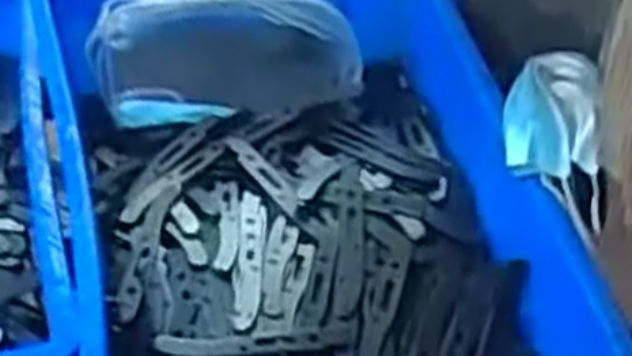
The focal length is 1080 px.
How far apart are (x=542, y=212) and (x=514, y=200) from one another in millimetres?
22

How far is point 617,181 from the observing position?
57.4 cm

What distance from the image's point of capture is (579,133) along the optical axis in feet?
2.256

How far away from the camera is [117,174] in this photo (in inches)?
30.63

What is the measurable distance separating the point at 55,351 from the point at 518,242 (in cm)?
30.5

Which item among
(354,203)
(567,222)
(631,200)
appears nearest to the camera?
(631,200)

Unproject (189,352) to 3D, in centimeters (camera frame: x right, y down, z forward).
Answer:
(-7.8, 10.8, 66.3)

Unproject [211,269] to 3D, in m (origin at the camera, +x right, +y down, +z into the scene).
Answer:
(-0.069, 0.061, 0.712)

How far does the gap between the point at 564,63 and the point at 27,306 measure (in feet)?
1.234

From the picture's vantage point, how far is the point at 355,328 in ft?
2.274

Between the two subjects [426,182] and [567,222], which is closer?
[567,222]

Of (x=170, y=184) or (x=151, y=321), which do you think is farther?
(x=170, y=184)

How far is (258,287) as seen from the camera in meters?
0.703

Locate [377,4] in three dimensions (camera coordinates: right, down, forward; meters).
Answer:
(0.046, -0.130, 0.824)

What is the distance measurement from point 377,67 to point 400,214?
15.8cm

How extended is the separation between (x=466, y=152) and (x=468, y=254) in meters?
0.080

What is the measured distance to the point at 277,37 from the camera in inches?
32.02

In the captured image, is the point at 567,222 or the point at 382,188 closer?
the point at 567,222

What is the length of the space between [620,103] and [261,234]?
0.280 m

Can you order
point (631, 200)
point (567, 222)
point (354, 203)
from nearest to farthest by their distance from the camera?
1. point (631, 200)
2. point (567, 222)
3. point (354, 203)

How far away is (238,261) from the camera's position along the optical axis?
72.2 cm

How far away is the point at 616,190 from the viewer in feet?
1.895

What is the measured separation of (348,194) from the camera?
0.766m
